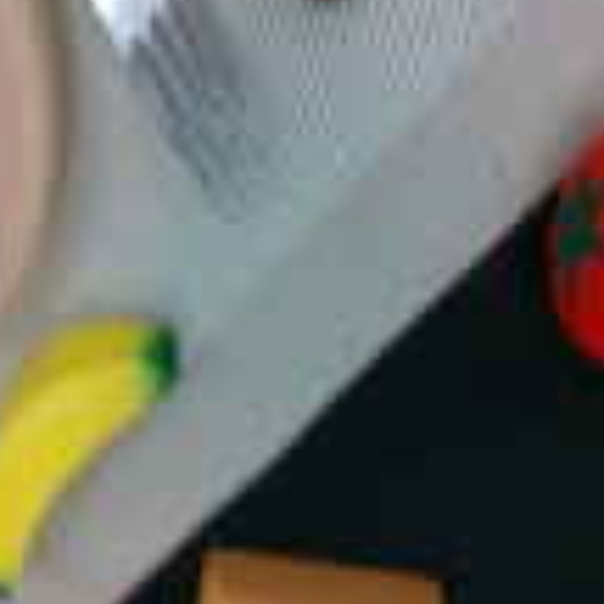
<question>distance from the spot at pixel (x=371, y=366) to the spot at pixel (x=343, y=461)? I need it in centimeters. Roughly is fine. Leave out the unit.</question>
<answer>3</answer>
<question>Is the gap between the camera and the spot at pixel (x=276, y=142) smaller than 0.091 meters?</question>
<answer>no</answer>
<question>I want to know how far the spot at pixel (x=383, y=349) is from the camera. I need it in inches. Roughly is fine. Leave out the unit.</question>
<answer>9</answer>
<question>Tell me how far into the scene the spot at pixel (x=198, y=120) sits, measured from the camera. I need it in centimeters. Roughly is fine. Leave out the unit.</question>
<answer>20</answer>
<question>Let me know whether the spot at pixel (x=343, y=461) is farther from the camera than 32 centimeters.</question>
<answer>no</answer>
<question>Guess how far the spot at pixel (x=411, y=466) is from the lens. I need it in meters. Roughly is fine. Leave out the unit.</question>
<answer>0.24</answer>
